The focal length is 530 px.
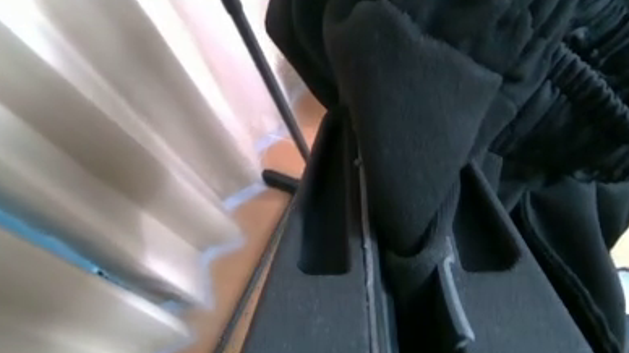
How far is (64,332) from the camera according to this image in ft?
3.35

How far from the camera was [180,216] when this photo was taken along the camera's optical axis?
1220 millimetres

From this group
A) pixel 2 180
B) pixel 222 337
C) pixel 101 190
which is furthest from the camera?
pixel 222 337

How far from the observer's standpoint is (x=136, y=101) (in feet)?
3.28

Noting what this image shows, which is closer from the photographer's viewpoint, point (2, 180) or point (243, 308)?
point (2, 180)

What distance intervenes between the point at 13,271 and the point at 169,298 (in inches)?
18.93

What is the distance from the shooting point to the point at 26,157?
79.0 cm

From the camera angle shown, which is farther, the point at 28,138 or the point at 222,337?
the point at 222,337

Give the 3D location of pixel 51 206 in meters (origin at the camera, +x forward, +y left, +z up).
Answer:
(0.854, 0.413, -0.045)

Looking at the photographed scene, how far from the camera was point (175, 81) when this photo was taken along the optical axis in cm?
105.5

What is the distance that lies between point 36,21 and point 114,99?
21.6 centimetres

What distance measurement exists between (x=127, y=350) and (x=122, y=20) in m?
0.73

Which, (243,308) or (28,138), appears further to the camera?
(243,308)

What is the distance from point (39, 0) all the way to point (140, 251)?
53.7cm

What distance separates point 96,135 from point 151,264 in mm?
345

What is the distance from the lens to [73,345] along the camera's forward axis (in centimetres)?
105.8

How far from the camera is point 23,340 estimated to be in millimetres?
934

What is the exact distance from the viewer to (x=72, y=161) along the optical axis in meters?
0.89

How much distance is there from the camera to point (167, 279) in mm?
1200

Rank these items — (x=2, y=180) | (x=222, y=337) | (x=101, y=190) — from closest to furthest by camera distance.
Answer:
(x=2, y=180) < (x=101, y=190) < (x=222, y=337)

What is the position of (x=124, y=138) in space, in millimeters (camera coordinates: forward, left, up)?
(961, 340, 70)

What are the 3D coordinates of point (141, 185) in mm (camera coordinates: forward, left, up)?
(1068, 340, -15)

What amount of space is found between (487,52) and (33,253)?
90.1cm
